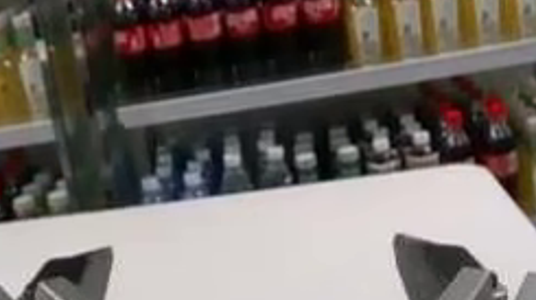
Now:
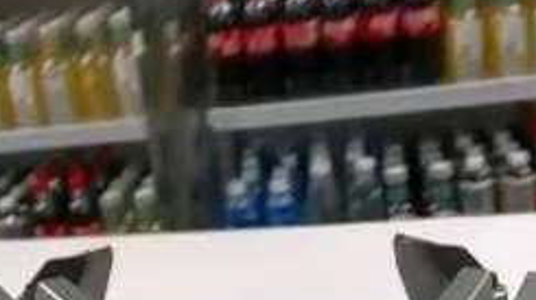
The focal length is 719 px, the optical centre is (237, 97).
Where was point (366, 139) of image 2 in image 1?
[275, 128]
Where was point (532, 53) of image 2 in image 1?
[428, 35]
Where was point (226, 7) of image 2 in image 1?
[130, 4]
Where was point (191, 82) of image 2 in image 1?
[99, 80]
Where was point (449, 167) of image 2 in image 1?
[356, 150]
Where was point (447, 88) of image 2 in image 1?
[349, 74]
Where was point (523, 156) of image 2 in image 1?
[426, 136]
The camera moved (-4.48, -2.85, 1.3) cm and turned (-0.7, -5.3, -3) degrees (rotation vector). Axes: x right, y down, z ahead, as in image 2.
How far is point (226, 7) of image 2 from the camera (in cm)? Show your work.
Same point in image 1: (130, 4)
Lens distortion: small
With the camera's turn undone = (130, 4) rotated by (0.7, 5.3, 3) degrees = (202, -8)
Parallax in x = 202 - 226 = -24 px
Pixels from centre = 202 - 237 = -35 px
Depth = (focal length · move right - pixels from centre · move ahead) / parallax = (719 · (-4.48) - (-35) · 1.3) / (-24) = (-3221.12 - (-45.5)) / (-24) = -3175.62 / (-24) = 132.3 cm
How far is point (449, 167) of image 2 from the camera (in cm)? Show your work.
Same point in image 1: (356, 150)
Lens distortion: small
With the camera's turn undone = (356, 150) rotated by (0.7, 5.3, 3) degrees = (423, 150)
Parallax in x = 423 - 449 = -26 px
Pixels from centre = 423 - 237 = 186 px
Depth = (focal length · move right - pixels from centre · move ahead) / parallax = (719 · (-4.48) - 186 · 1.3) / (-26) = (-3221.12 - 241.8) / (-26) = -3462.92 / (-26) = 133.2 cm
